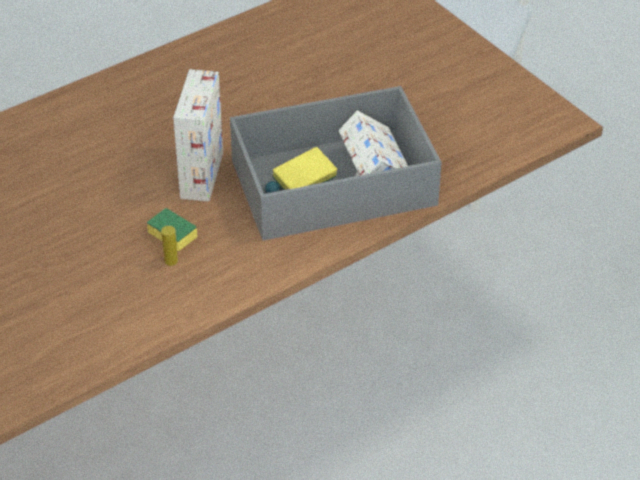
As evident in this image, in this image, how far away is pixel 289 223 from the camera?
3.077m

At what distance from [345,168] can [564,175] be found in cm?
135.1

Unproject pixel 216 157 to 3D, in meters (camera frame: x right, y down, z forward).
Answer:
(-0.220, -0.175, 3.209)

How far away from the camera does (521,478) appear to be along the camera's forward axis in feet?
11.928

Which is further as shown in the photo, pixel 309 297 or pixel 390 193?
pixel 309 297

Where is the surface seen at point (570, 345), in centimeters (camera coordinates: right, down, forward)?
(65.3, 27.5, 394.4)

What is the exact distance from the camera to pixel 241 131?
3.210m

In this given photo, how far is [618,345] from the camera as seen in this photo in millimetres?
3944

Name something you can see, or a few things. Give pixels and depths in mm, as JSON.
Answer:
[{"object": "cylinder", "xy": [169, 245], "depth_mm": 2996}, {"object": "sponge", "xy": [305, 170], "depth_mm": 3166}]

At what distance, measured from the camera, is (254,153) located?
326.3 cm

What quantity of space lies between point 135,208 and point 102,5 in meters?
2.033

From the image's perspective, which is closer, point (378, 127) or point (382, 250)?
point (378, 127)

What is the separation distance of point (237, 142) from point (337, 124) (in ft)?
0.813

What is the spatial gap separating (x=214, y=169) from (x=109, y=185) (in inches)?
8.91

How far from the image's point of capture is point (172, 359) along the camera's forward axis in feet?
12.820

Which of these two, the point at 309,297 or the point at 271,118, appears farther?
the point at 309,297

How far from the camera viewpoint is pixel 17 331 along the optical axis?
2.908 meters

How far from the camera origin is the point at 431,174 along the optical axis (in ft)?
10.164
